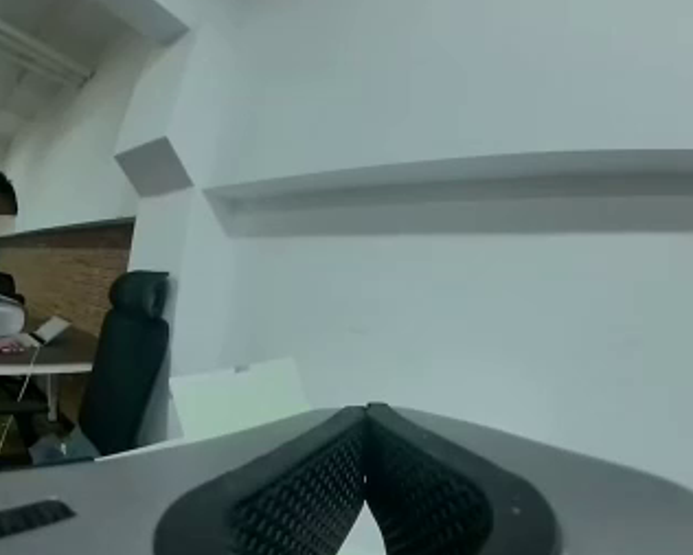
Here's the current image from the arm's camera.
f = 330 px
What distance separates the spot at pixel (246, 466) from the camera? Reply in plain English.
The spot at pixel (246, 466) appears at a camera distance of 77 mm.

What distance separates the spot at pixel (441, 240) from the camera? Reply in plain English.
The spot at pixel (441, 240) appears at a camera distance of 879 mm.

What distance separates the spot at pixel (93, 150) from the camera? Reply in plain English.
The spot at pixel (93, 150) appears at a camera distance of 1828 mm.

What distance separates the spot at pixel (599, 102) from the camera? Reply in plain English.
The spot at pixel (599, 102) appears at a camera distance of 563 mm.

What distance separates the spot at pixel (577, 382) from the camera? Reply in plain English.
The spot at pixel (577, 382) appears at a camera distance of 690 mm.

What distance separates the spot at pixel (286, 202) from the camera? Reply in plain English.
The spot at pixel (286, 202) appears at a camera distance of 1140 mm.

